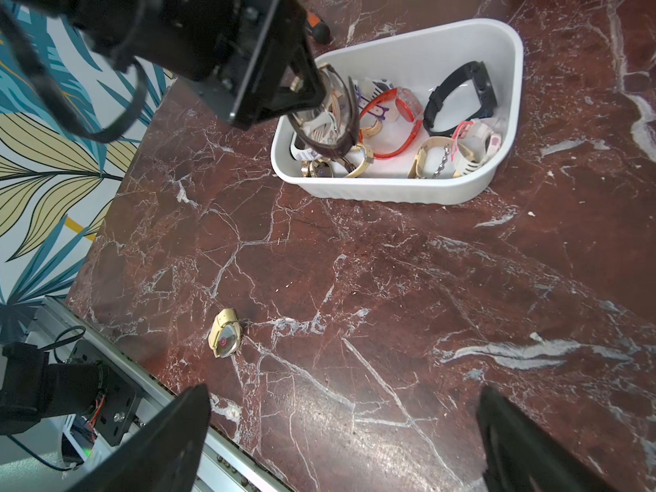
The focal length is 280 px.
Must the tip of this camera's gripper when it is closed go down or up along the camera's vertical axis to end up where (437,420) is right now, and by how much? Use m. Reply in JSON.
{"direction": "down", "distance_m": 0.089}

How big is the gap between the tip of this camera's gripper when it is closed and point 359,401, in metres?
0.20

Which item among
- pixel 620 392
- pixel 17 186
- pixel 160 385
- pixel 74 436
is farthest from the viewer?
pixel 17 186

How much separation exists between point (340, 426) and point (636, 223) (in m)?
0.30

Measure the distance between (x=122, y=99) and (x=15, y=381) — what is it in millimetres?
576

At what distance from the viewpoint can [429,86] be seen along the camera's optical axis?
0.32 meters

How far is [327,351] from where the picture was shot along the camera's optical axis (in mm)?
296

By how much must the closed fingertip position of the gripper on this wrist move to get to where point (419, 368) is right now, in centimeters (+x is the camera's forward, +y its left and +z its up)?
(15.6, -8.0, -5.5)

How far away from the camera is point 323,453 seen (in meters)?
0.27

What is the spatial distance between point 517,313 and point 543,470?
200mm

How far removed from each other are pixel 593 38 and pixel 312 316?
391 millimetres

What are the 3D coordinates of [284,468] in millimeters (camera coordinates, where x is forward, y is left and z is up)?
(282, 43, -207)

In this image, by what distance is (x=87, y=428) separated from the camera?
43.0 cm

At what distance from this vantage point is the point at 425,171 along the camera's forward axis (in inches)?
11.76

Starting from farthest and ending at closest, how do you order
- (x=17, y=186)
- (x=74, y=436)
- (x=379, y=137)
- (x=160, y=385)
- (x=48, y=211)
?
(x=48, y=211) → (x=17, y=186) → (x=74, y=436) → (x=160, y=385) → (x=379, y=137)

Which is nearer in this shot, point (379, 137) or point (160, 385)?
point (379, 137)

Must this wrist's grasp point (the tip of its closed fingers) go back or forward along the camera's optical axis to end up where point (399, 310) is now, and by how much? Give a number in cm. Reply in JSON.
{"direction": "forward", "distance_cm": 17.9}

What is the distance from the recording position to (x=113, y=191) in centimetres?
67.1

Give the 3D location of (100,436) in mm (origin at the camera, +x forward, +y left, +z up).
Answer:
(408, 322, -253)

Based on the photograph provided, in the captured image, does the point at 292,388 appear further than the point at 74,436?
No

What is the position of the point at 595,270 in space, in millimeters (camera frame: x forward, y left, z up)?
(214, -215, -18)

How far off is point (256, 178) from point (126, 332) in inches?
12.25

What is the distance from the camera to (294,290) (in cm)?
33.6

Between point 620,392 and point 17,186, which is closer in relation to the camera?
point 620,392

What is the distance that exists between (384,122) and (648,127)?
24.0 centimetres

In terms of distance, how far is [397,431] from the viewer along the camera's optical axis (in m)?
0.25

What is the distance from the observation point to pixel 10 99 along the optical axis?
514mm
